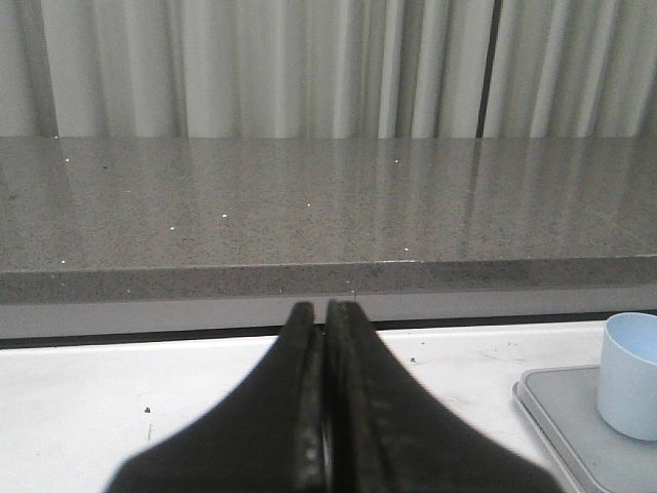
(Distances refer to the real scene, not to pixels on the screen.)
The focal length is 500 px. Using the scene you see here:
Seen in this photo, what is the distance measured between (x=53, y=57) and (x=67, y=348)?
2.473ft

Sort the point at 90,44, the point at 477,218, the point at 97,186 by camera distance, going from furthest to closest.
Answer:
the point at 90,44 → the point at 97,186 → the point at 477,218

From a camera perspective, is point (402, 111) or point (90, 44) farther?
point (402, 111)

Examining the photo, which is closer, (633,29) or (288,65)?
(288,65)

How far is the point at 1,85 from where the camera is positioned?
1.096 m

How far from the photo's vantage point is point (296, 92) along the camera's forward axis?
3.922 feet

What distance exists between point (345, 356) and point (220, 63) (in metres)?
1.143

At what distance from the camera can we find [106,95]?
115.7 cm

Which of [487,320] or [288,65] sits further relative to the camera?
[288,65]

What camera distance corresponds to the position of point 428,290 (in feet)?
2.000

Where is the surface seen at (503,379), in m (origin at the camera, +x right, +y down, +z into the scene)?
(0.187, 0.167, 0.544)

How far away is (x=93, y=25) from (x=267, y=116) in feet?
1.358

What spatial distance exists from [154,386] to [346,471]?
19.80 inches

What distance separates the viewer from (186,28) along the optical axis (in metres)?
1.096

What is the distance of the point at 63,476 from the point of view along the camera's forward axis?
422mm

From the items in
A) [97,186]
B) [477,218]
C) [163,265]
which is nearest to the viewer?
[163,265]

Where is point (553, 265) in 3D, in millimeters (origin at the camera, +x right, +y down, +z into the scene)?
(269, 50, 608)

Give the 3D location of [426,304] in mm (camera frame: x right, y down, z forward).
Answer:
(120, 100, 623)

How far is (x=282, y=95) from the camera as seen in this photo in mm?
1173

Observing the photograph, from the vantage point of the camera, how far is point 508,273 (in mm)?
607

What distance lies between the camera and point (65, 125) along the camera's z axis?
1137 mm

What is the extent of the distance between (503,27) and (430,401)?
125.8 cm

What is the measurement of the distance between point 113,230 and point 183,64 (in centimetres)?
60.2
